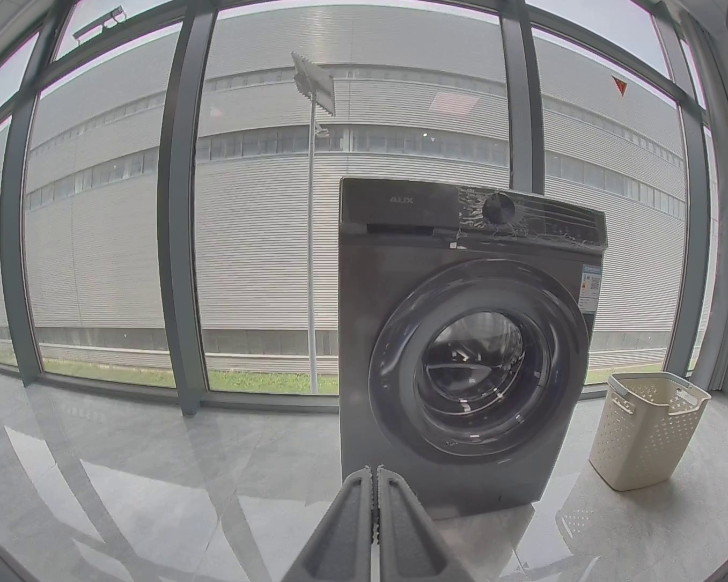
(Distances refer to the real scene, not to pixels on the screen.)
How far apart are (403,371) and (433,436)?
0.605ft

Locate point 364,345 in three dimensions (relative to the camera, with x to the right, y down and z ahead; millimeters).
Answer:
(1, 102, 516)

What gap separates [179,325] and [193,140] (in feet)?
2.67

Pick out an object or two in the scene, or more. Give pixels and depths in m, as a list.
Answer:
- machine (466, 344): 0.595 m

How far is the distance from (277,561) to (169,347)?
0.94 meters

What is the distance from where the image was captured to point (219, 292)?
45.86 inches

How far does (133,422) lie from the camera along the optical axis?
944 millimetres

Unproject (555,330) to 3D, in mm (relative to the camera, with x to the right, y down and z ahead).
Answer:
(417, 76, 529)

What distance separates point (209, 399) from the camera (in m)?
1.15

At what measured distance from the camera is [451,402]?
59.4 centimetres

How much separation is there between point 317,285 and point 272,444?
0.66 m

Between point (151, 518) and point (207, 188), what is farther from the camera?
point (207, 188)

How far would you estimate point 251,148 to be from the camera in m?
1.09

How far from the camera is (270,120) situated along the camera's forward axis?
1.07m

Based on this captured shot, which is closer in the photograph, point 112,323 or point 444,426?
point 444,426

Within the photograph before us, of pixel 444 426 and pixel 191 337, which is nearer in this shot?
pixel 444 426

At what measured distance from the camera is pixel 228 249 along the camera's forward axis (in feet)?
3.75

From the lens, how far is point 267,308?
3.860ft
